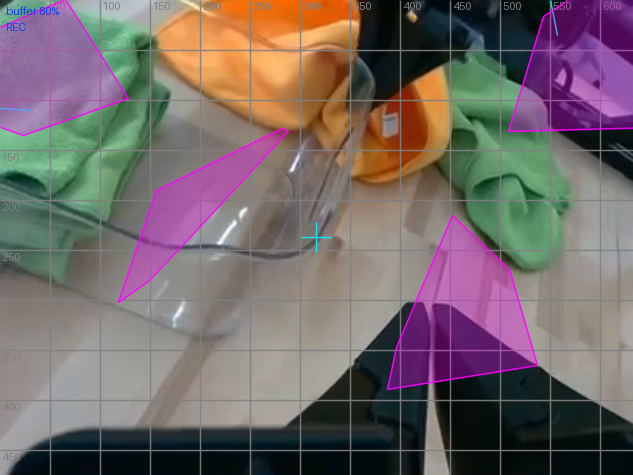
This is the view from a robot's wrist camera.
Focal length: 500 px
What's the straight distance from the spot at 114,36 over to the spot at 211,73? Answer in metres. 0.089 m
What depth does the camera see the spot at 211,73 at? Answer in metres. 0.389 m
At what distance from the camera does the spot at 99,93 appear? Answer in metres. 0.298 m
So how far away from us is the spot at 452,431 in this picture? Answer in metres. 0.082 m
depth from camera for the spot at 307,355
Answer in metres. 0.296 m
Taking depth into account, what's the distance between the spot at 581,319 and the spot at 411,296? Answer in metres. 0.167 m
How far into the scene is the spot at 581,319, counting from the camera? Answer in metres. 0.399 m
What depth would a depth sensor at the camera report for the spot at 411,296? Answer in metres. 0.349 m
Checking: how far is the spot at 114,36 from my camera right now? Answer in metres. 0.310 m
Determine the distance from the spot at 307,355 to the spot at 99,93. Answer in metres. 0.189 m
